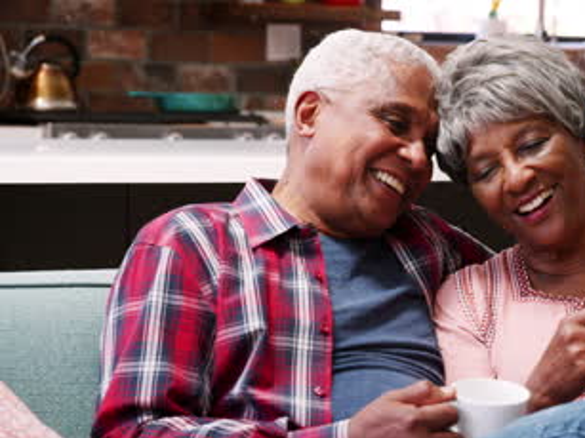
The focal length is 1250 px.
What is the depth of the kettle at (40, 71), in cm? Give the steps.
Edges: (43, 32), (43, 111)
True size ≈ 29.2 cm
Size in pixels = 111 - 32 = 79 px
Distance from the camera = focal length × true size / size in pixels = 1250 × 29.2 / 79 = 462.0 cm
